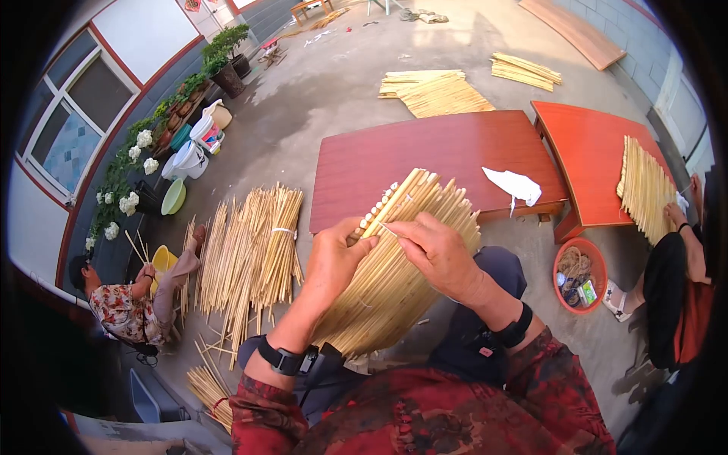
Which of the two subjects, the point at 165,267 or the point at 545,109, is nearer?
the point at 545,109

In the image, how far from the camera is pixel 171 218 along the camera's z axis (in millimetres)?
1615

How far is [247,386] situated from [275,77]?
244.7cm

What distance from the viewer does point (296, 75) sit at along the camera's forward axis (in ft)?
5.53

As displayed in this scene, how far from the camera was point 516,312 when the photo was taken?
0.24m

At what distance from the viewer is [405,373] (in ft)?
1.14

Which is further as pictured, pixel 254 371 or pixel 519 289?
pixel 519 289

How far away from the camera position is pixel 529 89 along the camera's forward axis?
988mm

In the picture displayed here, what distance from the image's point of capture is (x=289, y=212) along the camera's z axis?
1013 mm

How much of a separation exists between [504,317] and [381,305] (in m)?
0.28

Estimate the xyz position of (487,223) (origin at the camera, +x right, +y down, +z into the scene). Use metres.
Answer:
(0.470, -0.007, 0.807)

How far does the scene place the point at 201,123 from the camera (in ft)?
5.00

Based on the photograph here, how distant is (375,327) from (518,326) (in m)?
0.36

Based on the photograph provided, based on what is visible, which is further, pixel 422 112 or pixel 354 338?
pixel 422 112

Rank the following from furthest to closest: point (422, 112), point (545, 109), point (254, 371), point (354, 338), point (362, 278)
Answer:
point (422, 112) > point (545, 109) > point (354, 338) > point (362, 278) > point (254, 371)

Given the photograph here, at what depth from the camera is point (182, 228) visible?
147.9 centimetres

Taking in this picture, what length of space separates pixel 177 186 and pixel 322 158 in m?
1.58

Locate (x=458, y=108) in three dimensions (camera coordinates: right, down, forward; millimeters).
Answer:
(484, -605, 1025)

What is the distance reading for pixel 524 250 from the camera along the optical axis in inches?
28.36

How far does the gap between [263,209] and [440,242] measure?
102.1 cm

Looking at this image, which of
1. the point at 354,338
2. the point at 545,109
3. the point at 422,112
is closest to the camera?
the point at 354,338

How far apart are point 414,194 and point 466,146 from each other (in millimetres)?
531

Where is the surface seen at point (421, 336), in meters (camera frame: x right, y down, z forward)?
(0.193, 0.376, 0.714)
